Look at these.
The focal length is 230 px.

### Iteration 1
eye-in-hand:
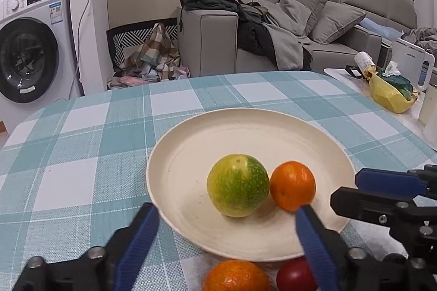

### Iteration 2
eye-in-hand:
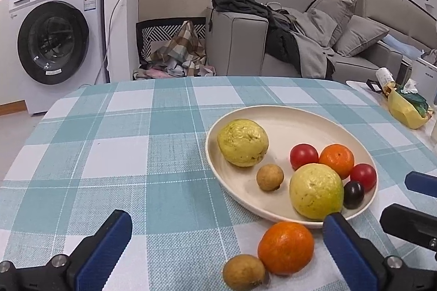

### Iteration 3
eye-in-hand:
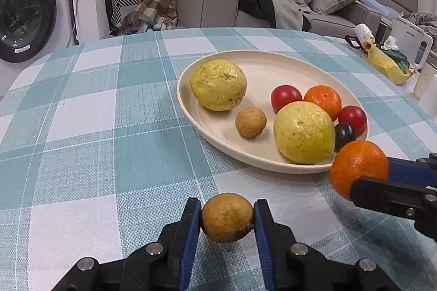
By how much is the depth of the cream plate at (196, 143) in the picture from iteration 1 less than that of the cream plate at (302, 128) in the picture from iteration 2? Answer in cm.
5.6 cm.
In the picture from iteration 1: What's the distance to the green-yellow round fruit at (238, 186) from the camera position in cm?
About 15.6 cm.
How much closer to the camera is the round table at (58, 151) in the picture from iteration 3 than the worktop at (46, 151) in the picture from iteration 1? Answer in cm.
7.5 cm.
